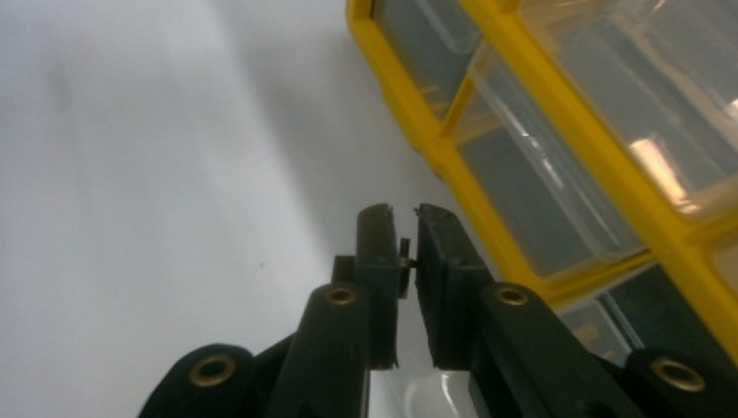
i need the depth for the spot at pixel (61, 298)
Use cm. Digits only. 20.9
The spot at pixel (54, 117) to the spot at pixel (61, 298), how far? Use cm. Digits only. 12.7
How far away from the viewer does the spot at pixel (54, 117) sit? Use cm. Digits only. 25.3
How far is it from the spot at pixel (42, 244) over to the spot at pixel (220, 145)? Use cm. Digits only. 11.7
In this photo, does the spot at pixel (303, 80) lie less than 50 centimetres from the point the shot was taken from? Yes
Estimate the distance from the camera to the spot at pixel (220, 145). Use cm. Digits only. 26.1
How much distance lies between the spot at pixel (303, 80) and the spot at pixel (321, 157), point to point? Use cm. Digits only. 7.0
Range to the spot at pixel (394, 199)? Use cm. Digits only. 26.1
